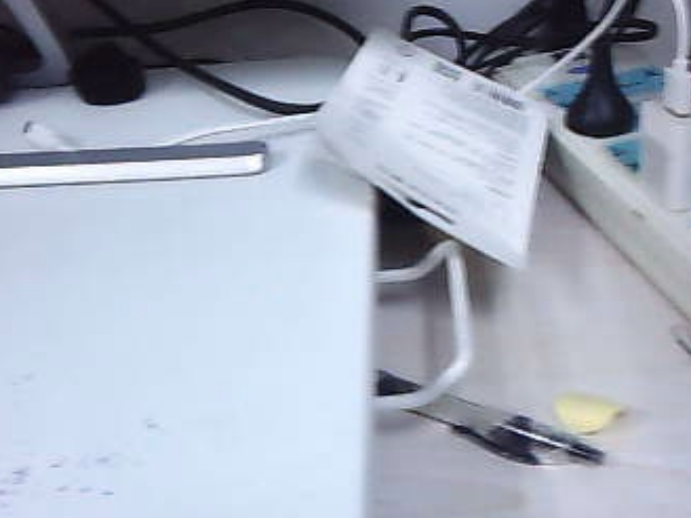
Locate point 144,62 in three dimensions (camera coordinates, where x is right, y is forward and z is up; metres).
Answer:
(-0.121, 0.587, 0.119)

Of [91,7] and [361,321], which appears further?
[91,7]

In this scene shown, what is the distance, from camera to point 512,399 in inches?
14.85

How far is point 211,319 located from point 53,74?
0.271 m

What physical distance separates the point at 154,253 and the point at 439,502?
0.149 metres

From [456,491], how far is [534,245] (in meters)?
0.176

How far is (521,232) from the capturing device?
415 millimetres

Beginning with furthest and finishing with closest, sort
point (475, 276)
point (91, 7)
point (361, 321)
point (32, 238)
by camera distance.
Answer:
point (91, 7)
point (475, 276)
point (32, 238)
point (361, 321)

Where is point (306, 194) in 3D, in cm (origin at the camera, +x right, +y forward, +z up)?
(-1.7, 41.9, 2.8)

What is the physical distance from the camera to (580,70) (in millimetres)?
558

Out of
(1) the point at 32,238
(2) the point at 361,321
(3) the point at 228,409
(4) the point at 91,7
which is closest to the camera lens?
(3) the point at 228,409

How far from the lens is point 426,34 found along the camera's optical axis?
0.626 m

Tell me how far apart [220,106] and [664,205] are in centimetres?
23.6

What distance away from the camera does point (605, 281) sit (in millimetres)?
444

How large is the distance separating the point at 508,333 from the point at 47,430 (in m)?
0.202

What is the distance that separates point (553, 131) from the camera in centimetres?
51.1

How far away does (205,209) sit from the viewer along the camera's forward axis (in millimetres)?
415

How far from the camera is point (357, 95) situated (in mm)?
465

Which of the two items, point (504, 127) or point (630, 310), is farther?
point (504, 127)

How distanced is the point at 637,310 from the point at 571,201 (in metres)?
0.105

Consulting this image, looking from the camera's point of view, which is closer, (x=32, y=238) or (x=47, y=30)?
(x=32, y=238)

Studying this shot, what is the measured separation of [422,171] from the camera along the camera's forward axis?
0.428 meters

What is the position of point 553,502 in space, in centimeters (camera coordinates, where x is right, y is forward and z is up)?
(7.2, 32.8, -8.4)
